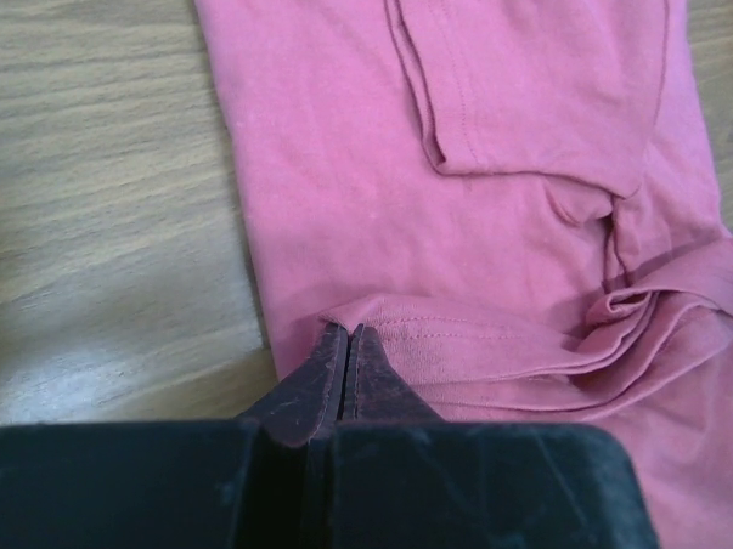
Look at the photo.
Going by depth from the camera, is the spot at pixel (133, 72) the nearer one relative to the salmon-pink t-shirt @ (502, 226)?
yes
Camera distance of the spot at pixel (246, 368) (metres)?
Estimated at 0.159 metres.
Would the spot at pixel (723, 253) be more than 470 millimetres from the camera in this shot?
no
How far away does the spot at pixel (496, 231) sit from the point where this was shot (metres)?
Maybe 0.204 metres.
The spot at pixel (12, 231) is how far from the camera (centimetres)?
It's 13.9 centimetres away.
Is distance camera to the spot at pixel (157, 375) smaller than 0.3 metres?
yes
